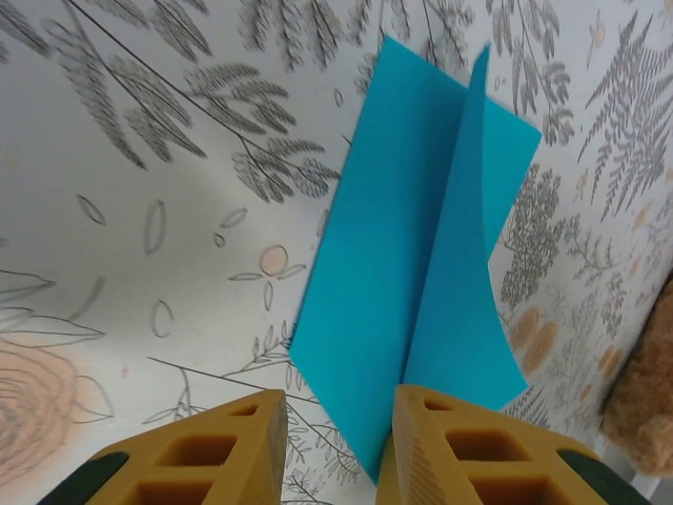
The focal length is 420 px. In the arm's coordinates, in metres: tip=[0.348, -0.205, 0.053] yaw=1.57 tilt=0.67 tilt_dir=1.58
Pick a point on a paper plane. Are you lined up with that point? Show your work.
Paper plane: pixel (410, 264)
Where the gripper would land if lowered vertically: (252, 324)
Gap right in the picture ≈ 0.063 m
Gap up in the picture ≈ 0.001 m
Picture right, in the arm's axes = (cos(yaw), sin(yaw)) = (cos(1.57), sin(1.57)) = (0.001, 1.000)
Picture up, in the arm's axes = (-sin(yaw), cos(yaw)) = (-1.000, 0.001)
Move = gap right × picture right + gap up × picture up = 0.063 × (0.001, 1.000) + 0.001 × (-1.000, 0.001) = (-0.001, 0.063) m
New position = tip + move = (0.348, -0.205) + (-0.001, 0.063) = (0.347, -0.142) m
Length of the move = √((-0.001)² + 0.063²) = 0.063 m
Lined up (within 0.02 m)? 0.063 ≥ 0.02, so no
